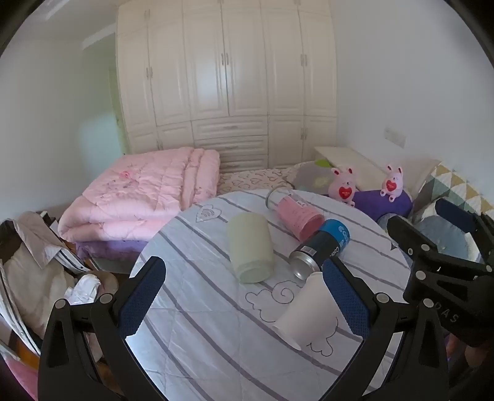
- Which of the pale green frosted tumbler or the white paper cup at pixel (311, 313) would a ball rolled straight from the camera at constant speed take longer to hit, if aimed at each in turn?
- The pale green frosted tumbler.
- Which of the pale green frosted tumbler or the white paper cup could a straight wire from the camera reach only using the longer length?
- The pale green frosted tumbler.
